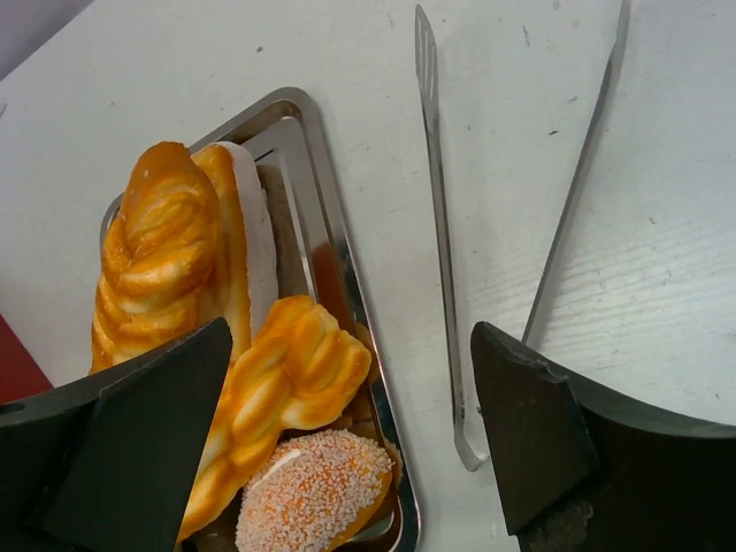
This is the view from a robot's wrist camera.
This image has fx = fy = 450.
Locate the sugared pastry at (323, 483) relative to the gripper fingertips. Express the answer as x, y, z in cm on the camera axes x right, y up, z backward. (-1.8, -9.1, -9.2)
